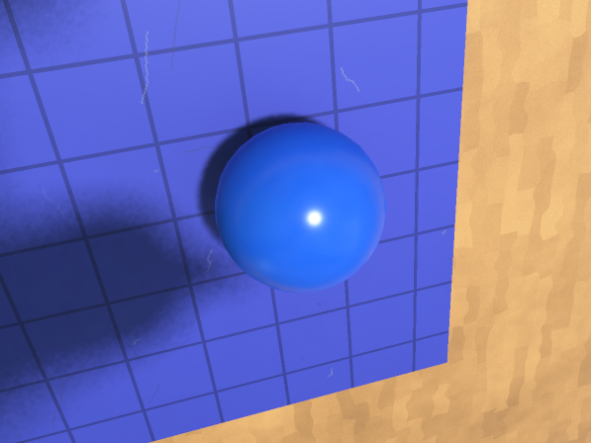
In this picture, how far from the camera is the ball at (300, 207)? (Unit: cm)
It's 23.6 centimeters away.
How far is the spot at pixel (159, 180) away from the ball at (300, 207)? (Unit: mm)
They're about 77 millimeters apart.
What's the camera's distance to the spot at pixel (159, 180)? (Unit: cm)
Looks like 28.6 centimeters.
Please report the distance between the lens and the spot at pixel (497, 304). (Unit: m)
Roughly 0.380 meters from the viewpoint.
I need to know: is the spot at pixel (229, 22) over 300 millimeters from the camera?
no
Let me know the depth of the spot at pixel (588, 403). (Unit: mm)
It's 460 millimeters away.
